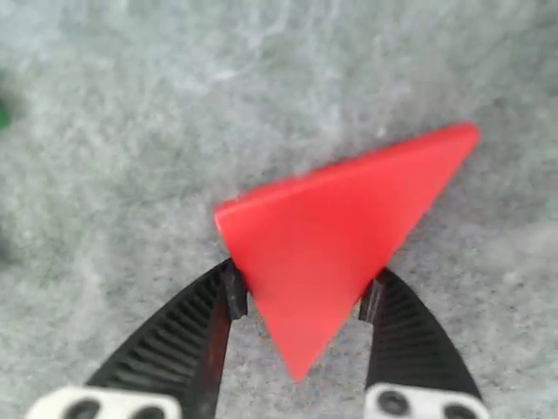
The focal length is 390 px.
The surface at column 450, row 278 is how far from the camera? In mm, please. Approximately 122 mm.
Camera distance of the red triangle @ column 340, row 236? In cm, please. About 11.6 cm.
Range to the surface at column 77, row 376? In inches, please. It's 5.9 in away.
